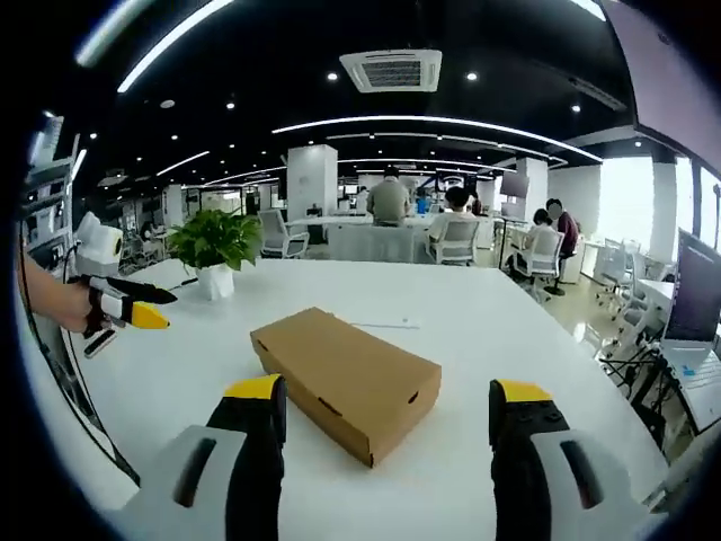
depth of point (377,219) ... 2.79 metres
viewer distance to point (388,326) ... 0.61 metres
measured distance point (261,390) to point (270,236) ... 2.85 metres
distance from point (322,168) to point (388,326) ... 5.05 metres
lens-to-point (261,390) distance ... 0.09 metres
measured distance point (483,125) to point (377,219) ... 2.91 metres
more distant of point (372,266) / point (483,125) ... point (483,125)
